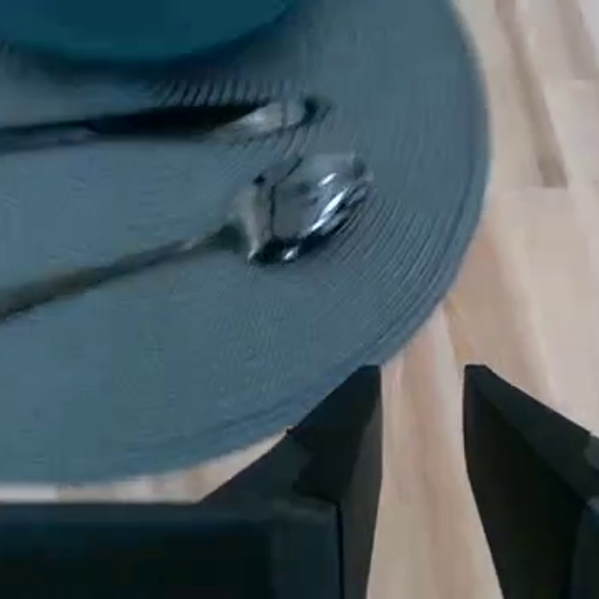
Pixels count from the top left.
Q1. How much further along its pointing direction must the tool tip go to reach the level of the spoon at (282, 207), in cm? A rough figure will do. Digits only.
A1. 15

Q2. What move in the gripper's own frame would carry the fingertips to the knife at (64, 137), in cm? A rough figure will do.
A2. 15 left / 4 up / 15 forward

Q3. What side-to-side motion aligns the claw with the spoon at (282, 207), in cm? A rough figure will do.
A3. 5 left

